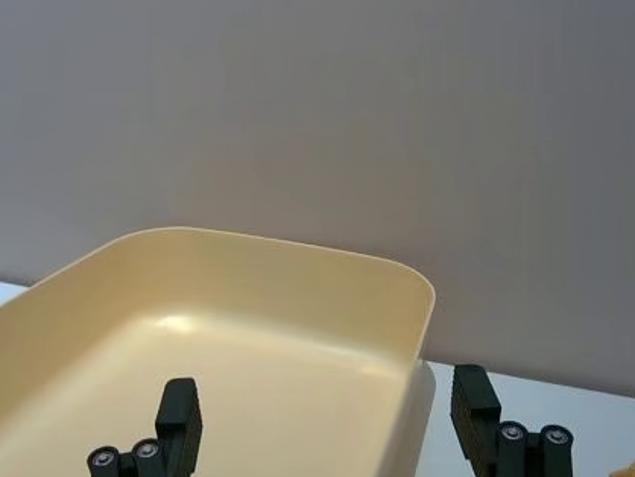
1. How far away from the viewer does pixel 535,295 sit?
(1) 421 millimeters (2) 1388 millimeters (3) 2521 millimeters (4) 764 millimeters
(1) 421 millimeters
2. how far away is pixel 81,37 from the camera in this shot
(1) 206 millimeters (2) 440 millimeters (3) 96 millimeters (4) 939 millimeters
(2) 440 millimeters
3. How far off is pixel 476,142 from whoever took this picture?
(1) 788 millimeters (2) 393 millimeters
(2) 393 millimeters
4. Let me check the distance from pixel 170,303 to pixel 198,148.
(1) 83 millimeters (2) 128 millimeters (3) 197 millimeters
(2) 128 millimeters
